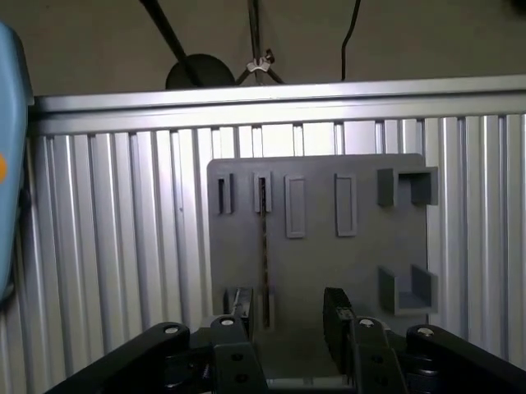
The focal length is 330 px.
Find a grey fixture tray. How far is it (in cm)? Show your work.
Pixel: (346, 215)
Opposite edges: (211, 270), (425, 263)
Size in pixels = √((425 − 211)² + (270 − 263)²) = 214 px
Actual size ≈ 20.6 cm
Distance from the camera = focal length × actual size / size in pixels = 330 × 20.6 / 214 = 31.8 cm
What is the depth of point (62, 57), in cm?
108.4
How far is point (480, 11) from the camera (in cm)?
108.6
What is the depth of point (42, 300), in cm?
31.6
